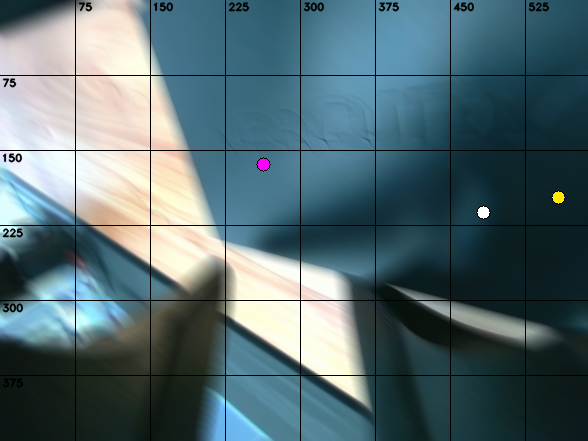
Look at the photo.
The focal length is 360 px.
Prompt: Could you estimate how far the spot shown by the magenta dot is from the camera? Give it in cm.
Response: It's about 11.9 cm away.

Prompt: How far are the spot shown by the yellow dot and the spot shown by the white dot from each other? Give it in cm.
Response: Around 1.4 cm.

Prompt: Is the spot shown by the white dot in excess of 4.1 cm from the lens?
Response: Yes

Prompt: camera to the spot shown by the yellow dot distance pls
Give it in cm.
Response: That's 6.6 cm.

